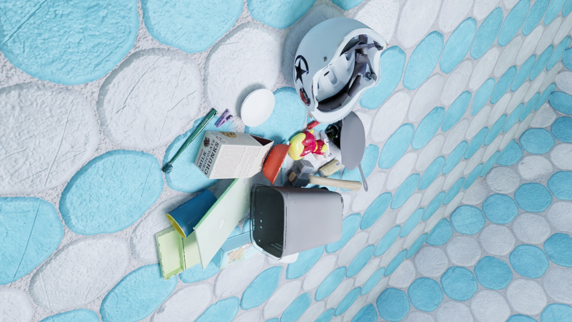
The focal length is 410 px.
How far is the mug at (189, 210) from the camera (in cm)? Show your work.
Edge pixels: (173, 227), (215, 196)
Real size ≈ 13.4 cm
Apparent size = √((215 - 173)² + (227 - 196)²) = 52 px
Distance from the camera = focal length · real size / apparent size = 410 · 13.4 / 52 = 105.7 cm
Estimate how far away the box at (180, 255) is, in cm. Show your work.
Edge pixels: (170, 226), (181, 272)
Real size ≈ 13.2 cm
Apparent size = √((181 - 170)² + (272 - 226)²) = 47 px
Distance from the camera = focal length · real size / apparent size = 410 · 13.2 / 47 = 115.1 cm
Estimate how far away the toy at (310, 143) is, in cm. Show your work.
Edge pixels: (289, 145), (327, 145)
Real size ≈ 11.6 cm
Apparent size = 327 - 289 = 38 px
Distance from the camera = focal length · real size / apparent size = 410 · 11.6 / 38 = 125.2 cm
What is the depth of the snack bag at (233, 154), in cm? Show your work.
Edge pixels: (197, 153), (265, 159)
Real size ≈ 17.5 cm
Apparent size = √((265 - 197)² + (159 - 153)²) = 68 px
Distance from the camera = focal length · real size / apparent size = 410 · 17.5 / 68 = 105.5 cm
